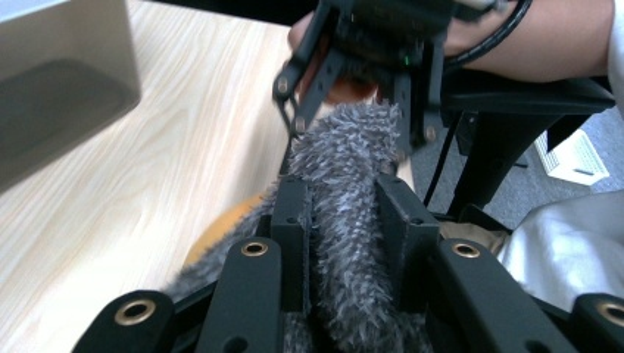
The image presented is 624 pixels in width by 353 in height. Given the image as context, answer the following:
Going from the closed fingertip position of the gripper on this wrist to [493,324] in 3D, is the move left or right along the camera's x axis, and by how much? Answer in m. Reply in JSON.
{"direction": "right", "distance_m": 0.019}

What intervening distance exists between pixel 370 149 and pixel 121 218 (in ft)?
0.712

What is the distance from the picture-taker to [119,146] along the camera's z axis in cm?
28.5

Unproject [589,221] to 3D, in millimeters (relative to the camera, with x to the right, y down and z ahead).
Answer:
(301, 48, 343)

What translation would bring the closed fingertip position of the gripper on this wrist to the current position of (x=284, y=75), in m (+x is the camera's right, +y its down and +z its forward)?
(-0.024, -0.059, 0.050)

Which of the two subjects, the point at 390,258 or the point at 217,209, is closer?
the point at 390,258

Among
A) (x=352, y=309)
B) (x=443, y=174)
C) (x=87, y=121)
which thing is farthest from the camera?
(x=443, y=174)

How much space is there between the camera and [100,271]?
0.216 meters

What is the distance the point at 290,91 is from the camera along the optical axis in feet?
0.541

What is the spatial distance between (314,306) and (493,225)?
1.635 feet

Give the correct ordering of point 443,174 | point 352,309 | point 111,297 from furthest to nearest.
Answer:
point 443,174
point 111,297
point 352,309

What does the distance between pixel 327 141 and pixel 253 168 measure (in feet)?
0.631

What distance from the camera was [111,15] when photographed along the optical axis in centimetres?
24.7

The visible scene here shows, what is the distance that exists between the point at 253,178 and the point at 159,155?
0.087 meters

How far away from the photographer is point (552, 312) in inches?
2.48

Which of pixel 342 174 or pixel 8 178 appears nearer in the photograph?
pixel 342 174

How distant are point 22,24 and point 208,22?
0.278 metres

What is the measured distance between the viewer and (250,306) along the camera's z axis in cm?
5.4

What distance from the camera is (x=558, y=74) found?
33.7 centimetres

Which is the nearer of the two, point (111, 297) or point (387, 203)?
point (387, 203)

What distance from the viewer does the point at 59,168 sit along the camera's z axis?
261 millimetres

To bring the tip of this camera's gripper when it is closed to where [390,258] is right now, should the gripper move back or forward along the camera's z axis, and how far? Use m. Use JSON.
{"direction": "back", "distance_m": 0.029}

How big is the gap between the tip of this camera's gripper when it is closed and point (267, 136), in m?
0.219

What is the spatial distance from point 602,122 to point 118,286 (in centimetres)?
209.3

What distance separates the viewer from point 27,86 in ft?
0.705

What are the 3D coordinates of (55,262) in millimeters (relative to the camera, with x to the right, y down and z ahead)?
(-175, 58, 216)

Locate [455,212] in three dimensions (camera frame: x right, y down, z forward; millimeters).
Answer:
(252, 63, 560)
